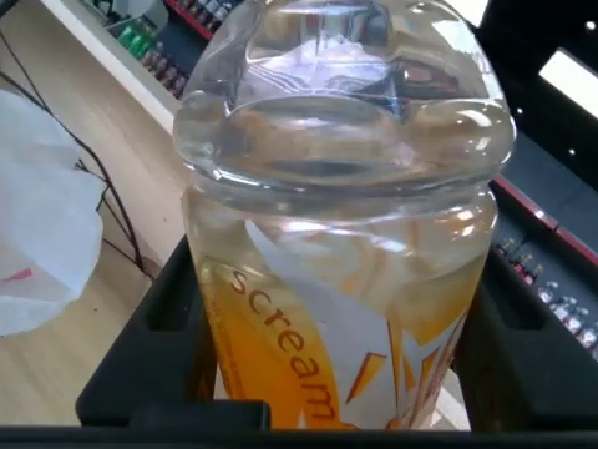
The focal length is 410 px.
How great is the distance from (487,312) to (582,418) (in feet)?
0.081

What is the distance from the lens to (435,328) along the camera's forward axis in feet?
0.265

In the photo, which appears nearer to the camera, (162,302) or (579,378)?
(579,378)

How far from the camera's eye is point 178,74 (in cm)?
219.9

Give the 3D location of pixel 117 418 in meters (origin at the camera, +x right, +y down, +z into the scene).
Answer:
(-0.029, 0.031, 0.065)

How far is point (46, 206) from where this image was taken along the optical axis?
11.93 inches

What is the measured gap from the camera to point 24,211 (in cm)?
30.0

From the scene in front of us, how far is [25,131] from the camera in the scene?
12.09 inches

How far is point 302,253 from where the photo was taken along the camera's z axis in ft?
0.237

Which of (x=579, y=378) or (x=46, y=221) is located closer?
(x=579, y=378)

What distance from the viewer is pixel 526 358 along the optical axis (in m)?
0.072

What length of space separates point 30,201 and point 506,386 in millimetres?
331

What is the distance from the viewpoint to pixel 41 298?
263 mm

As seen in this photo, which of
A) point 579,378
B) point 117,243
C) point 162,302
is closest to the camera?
point 579,378

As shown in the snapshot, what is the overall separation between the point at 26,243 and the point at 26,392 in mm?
110

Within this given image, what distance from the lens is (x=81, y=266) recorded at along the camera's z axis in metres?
0.282

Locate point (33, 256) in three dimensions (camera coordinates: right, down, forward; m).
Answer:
(-0.189, 0.023, 0.291)

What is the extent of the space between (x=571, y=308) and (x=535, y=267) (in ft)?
0.774

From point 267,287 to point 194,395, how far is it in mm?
24

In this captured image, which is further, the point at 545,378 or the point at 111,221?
the point at 111,221

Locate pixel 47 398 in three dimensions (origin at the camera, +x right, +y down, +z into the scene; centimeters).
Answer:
(-19.0, 13.2, 31.0)

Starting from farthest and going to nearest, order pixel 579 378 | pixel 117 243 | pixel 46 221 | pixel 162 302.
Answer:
1. pixel 117 243
2. pixel 46 221
3. pixel 162 302
4. pixel 579 378

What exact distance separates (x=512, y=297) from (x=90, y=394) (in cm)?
8.5
